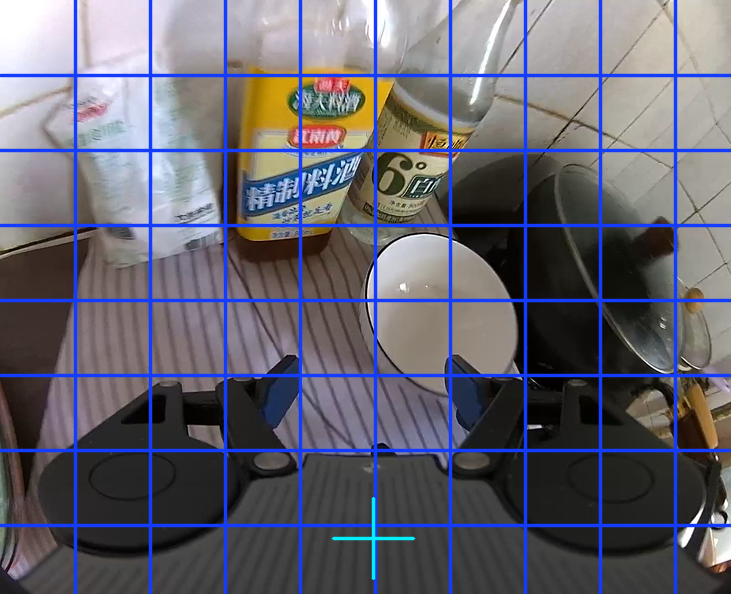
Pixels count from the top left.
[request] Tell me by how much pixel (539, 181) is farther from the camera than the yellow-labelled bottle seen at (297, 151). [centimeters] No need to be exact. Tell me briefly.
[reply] Around 26 centimetres deeper.
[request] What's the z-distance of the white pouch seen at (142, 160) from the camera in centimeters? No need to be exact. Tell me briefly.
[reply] Around 16 centimetres.
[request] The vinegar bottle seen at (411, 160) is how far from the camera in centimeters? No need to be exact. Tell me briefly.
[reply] About 21 centimetres.
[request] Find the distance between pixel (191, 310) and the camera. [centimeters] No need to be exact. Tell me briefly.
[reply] Looks like 22 centimetres.
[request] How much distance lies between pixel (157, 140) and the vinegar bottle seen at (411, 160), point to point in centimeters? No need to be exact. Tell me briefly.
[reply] 16 centimetres or so.
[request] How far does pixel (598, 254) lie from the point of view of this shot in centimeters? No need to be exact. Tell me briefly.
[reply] Maybe 24 centimetres.
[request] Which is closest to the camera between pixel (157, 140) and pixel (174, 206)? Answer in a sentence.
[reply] Pixel (157, 140) is closer.
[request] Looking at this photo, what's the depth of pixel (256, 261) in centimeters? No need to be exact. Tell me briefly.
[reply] About 25 centimetres from the camera.
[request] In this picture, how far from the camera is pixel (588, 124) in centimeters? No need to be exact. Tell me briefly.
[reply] Somewhere near 34 centimetres.
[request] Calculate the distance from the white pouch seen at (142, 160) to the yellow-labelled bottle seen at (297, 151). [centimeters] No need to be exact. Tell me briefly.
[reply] Roughly 10 centimetres.
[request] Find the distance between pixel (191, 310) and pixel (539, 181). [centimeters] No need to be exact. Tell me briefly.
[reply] 45 centimetres or so.
